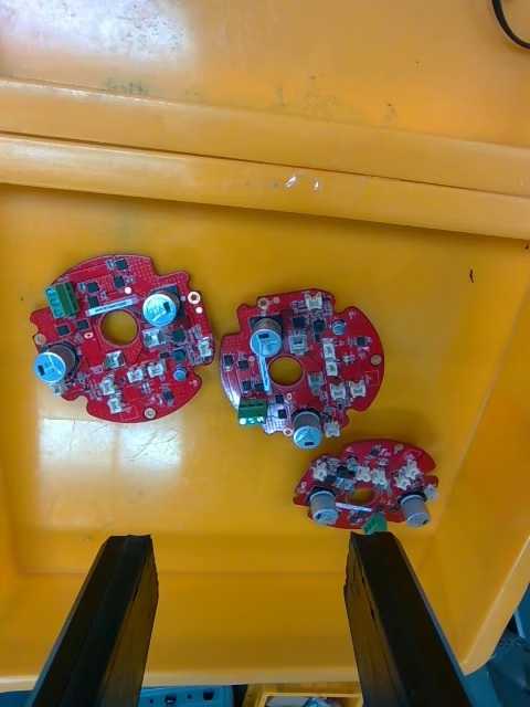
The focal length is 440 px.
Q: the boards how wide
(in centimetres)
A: around 9.2 cm
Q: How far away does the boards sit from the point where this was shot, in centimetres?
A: around 24.2 cm
